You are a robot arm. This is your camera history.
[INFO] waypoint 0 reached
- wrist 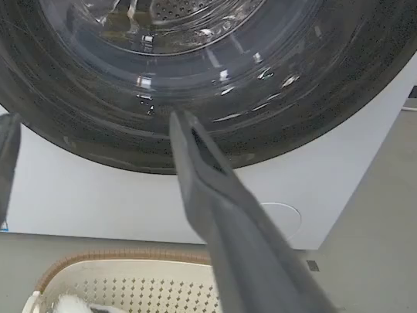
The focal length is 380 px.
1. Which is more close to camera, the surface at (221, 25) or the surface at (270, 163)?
The surface at (221, 25) is in front.
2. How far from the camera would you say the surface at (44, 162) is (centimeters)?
Its depth is about 50 cm.
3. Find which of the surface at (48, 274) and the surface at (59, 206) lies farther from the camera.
I'd go with the surface at (59, 206).
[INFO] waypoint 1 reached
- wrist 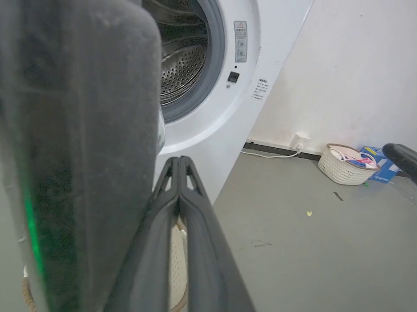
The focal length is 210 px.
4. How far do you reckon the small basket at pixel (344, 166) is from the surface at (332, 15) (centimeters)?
78 cm or so.
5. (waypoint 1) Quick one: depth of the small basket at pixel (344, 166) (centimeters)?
127 cm.
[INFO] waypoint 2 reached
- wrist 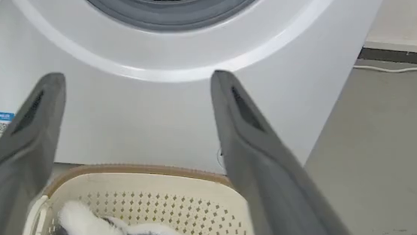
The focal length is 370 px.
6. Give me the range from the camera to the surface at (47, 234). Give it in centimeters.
Roughly 47 cm.
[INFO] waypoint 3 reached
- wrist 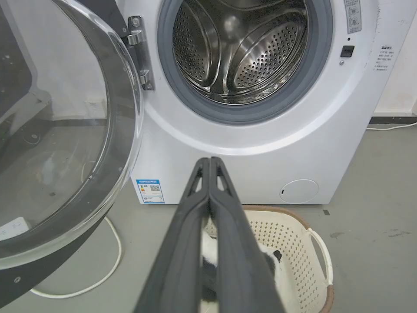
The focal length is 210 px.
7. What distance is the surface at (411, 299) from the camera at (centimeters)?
47 cm.
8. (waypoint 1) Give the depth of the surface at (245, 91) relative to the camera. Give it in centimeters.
It's about 50 cm away.
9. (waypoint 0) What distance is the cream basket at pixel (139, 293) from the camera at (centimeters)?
Its depth is about 53 cm.
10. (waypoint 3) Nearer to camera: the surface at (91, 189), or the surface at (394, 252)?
The surface at (91, 189) is closest.
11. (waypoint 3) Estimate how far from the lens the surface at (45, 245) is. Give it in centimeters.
Close to 23 cm.
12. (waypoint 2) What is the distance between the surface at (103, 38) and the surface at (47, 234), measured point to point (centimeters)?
Looks like 27 cm.
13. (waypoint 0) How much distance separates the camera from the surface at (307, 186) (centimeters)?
It's 60 cm away.
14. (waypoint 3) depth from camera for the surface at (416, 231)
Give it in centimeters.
The depth is 60 cm.
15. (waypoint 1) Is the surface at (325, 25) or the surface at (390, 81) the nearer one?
The surface at (325, 25) is nearer the lens.
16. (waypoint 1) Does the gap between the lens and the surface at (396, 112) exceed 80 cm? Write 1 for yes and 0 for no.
1
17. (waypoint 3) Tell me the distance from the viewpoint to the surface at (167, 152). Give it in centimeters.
Somewhere near 55 cm.
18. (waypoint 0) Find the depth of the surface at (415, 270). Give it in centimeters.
Approximately 78 cm.
